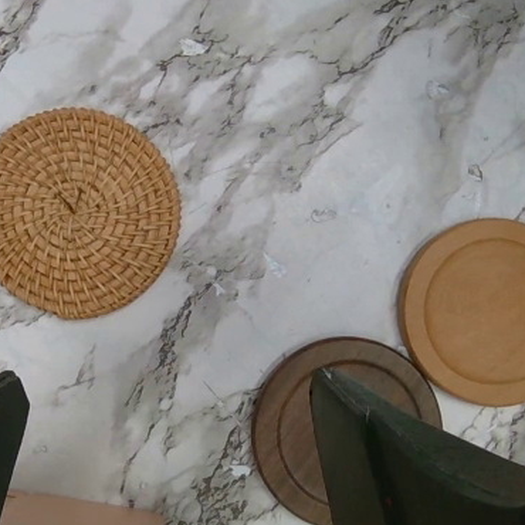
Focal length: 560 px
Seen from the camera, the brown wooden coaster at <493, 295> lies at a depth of 26.4cm.
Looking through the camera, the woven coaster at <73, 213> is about 26.0cm away.
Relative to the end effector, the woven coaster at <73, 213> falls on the left.
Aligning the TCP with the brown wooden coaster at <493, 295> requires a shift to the right.
